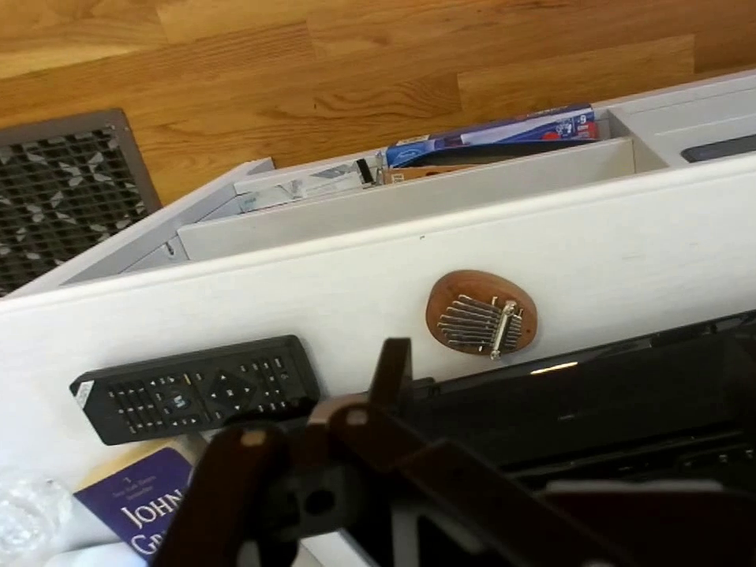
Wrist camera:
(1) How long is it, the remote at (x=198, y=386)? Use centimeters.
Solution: It comes to about 16.0cm.
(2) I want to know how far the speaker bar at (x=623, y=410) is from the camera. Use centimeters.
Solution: Around 31.8cm.
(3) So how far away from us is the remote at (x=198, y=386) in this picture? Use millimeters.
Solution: Roughly 383mm from the viewpoint.
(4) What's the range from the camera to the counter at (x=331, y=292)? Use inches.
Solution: 14.7in from the camera.
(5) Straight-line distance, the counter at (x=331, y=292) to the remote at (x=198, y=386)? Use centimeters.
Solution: Around 11.0cm.
